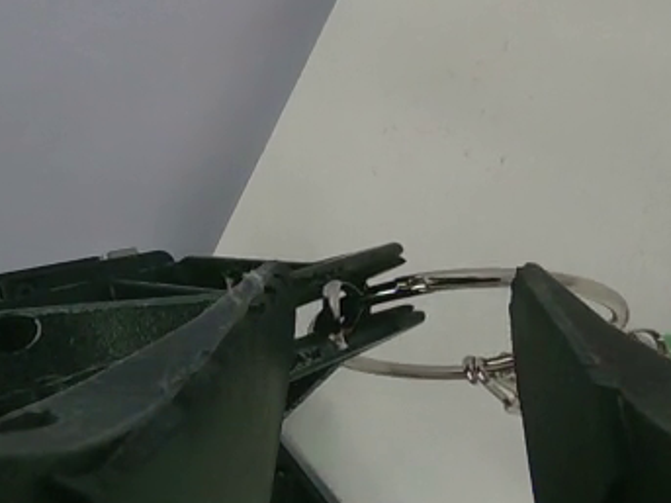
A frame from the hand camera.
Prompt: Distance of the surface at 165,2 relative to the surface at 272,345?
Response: Approximately 66.0 centimeters

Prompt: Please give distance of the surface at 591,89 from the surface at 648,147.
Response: Approximately 6.4 centimeters

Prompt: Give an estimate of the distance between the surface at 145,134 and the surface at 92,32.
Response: Approximately 11.1 centimeters

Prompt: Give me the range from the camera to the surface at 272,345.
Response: Approximately 12.6 centimeters

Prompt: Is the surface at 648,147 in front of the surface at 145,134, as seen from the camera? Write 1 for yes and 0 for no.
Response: 1

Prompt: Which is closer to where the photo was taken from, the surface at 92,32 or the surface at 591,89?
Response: The surface at 591,89

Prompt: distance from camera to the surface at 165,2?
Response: Approximately 71.8 centimeters

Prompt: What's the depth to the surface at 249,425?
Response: Approximately 11.0 centimeters

